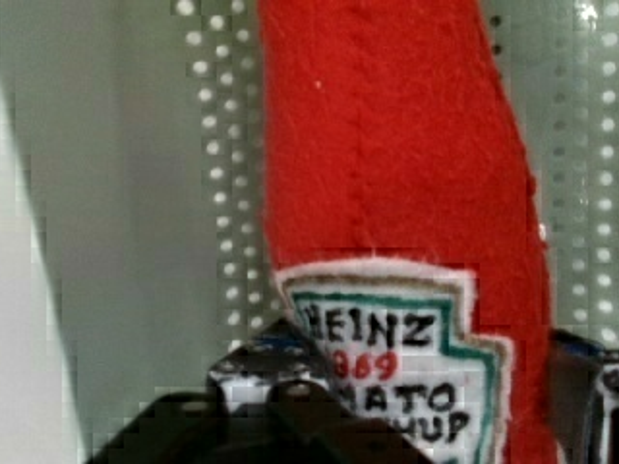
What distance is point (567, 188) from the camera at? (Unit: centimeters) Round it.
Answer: around 19 cm
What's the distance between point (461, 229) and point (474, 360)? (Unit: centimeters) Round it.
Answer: around 3 cm
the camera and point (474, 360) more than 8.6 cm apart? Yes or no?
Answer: yes
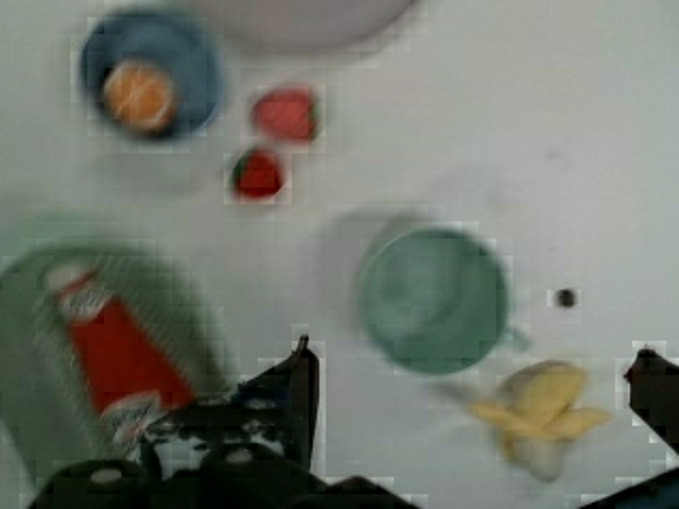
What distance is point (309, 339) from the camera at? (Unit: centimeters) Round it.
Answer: around 56 cm
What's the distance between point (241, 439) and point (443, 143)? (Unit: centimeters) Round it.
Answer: around 48 cm
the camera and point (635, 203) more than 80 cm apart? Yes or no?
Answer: no
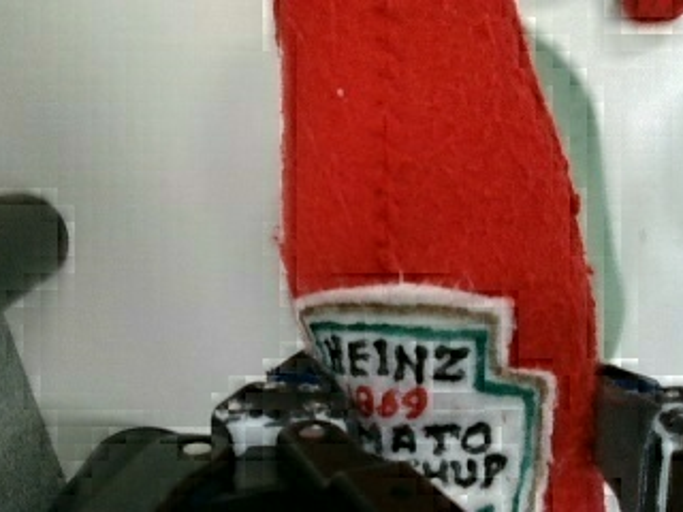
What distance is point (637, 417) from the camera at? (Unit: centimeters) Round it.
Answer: around 13 cm
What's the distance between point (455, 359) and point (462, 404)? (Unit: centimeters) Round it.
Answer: around 1 cm
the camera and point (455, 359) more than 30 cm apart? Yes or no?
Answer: no
